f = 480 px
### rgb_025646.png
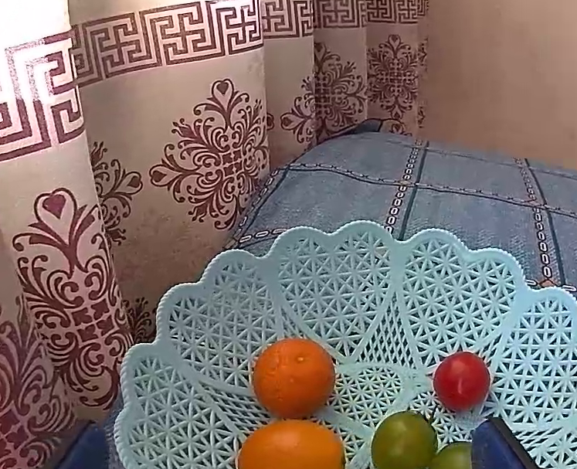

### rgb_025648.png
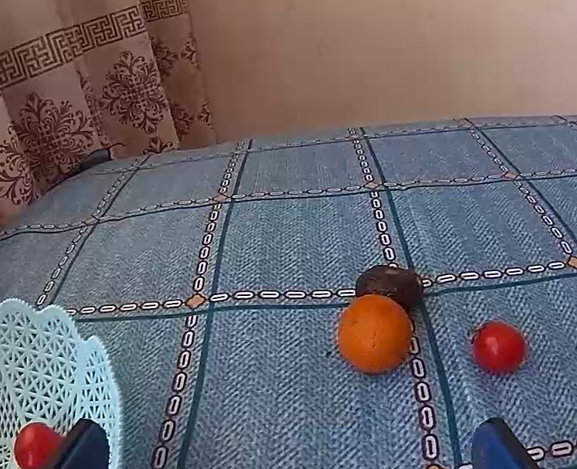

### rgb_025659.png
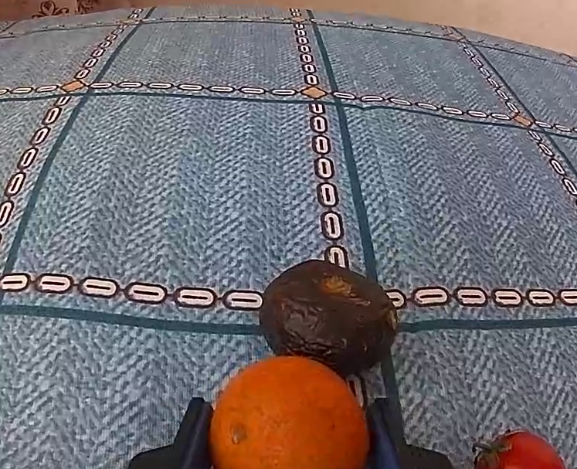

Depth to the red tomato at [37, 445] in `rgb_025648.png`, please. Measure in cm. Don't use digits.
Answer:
Eighteen centimetres
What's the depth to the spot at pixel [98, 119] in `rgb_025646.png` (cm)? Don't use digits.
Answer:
Thirty-four centimetres
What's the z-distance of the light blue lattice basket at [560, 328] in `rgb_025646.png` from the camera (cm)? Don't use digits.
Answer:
Twenty centimetres
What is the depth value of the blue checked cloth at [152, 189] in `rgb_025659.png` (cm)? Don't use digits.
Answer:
Eighteen centimetres
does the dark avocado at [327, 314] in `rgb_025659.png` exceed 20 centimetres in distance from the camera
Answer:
No
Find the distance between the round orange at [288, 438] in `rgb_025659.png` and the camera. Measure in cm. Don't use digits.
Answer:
Nine centimetres
